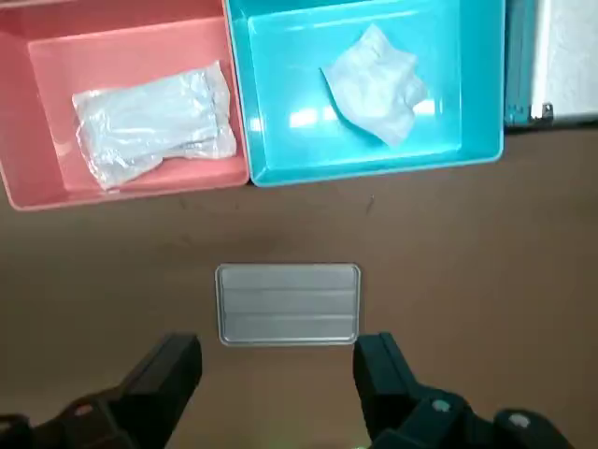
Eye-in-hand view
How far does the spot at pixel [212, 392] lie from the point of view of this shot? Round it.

The depth is 0.65 m.

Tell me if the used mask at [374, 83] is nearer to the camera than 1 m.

yes

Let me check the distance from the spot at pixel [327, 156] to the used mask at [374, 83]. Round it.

Approximately 0.12 m.

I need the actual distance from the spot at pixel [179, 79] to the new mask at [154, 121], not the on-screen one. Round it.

My estimate is 0.07 m.

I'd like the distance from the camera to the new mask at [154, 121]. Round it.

It's roughly 0.52 m from the lens.

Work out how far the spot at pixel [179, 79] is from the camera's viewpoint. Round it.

It's 0.52 m away.

